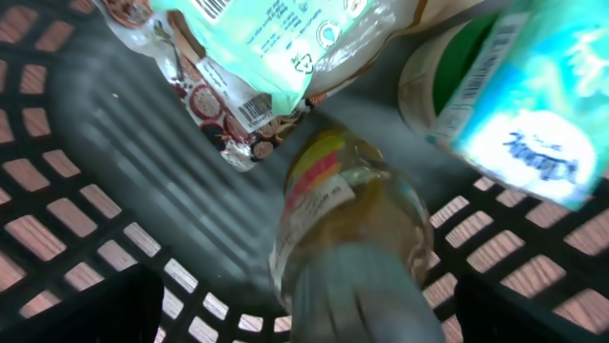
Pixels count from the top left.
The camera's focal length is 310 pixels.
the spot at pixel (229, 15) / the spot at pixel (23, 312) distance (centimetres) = 15.9
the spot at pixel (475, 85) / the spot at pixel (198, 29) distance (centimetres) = 11.7
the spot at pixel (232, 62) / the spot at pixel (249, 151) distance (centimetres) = 6.9
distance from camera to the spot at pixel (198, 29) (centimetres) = 13.9
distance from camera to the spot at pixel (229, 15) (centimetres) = 13.4
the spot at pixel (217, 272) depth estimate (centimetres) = 23.1
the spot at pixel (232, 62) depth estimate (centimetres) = 14.5
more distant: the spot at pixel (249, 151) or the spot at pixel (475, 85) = spot at pixel (249, 151)
